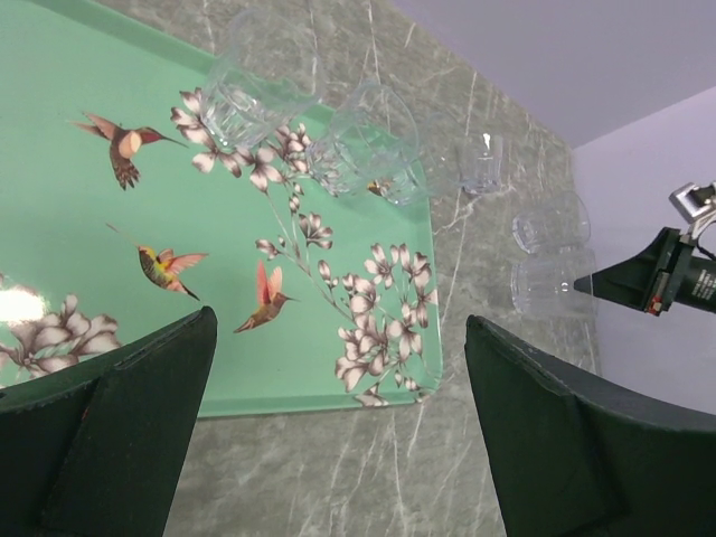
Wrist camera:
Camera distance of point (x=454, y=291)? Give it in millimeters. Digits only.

562

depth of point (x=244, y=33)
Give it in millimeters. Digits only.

439

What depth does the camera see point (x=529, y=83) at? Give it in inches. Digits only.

30.6

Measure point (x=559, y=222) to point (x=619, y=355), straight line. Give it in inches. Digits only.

10.5

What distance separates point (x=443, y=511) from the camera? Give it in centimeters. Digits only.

46.4

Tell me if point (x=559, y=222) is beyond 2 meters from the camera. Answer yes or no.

no

